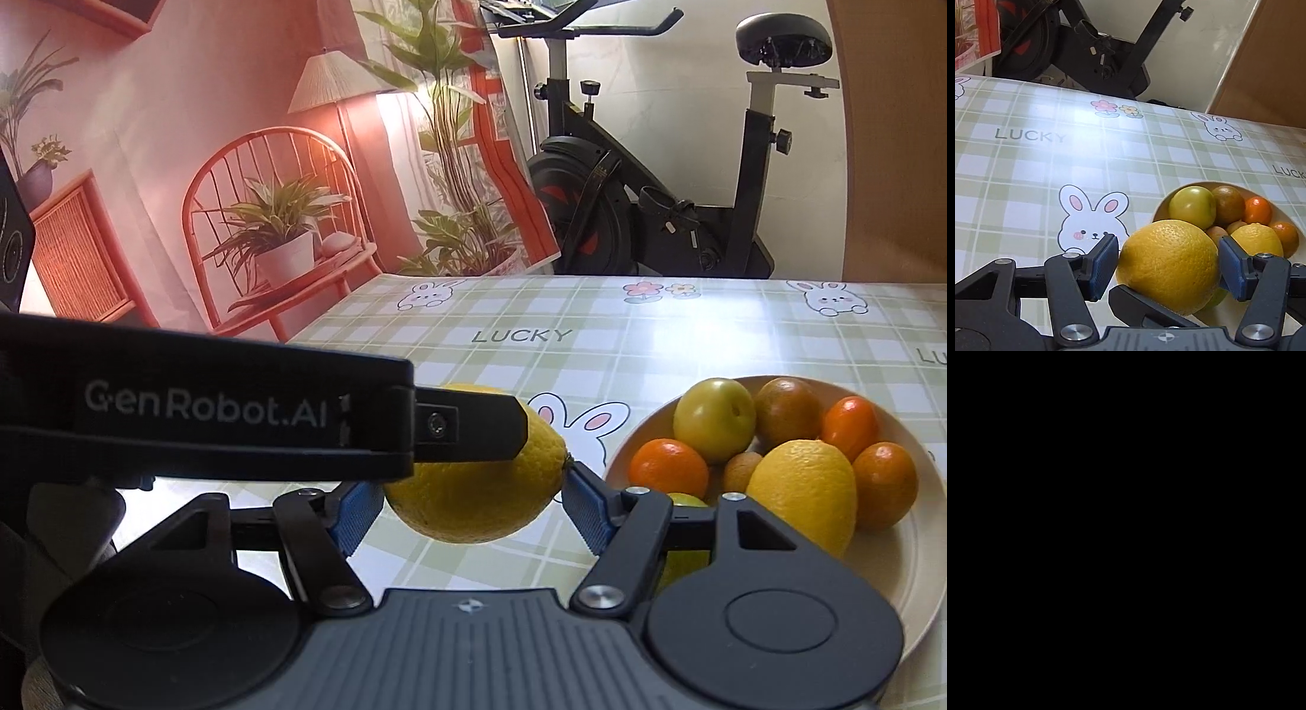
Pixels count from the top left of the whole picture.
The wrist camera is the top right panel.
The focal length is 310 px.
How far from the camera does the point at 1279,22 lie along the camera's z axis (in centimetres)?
52.5

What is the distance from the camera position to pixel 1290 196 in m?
0.400

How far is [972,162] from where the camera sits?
302 millimetres

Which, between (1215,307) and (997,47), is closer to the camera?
(1215,307)

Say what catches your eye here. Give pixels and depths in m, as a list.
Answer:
- black exercise bike (1118, 66): 1.045 m
- table (988, 179): 0.291 m
- large yellow lemon (1169, 268): 0.130 m

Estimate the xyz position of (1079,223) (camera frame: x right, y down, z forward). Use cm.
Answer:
(-4.8, 4.5, 28.3)

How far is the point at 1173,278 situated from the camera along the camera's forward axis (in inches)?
5.06

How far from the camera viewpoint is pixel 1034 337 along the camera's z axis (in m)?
0.059

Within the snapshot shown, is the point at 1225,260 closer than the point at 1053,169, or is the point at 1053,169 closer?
the point at 1225,260

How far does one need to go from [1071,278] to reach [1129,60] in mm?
1010

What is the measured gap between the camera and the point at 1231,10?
44.29 inches

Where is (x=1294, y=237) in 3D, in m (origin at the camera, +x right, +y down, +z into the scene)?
(0.164, 0.064, 0.277)

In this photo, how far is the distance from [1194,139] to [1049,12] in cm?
83.8

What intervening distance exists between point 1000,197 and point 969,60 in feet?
2.947

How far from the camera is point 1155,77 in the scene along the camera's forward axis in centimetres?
136.8

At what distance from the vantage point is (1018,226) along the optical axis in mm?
262

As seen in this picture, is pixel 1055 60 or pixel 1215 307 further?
pixel 1055 60

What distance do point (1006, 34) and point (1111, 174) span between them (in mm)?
1034
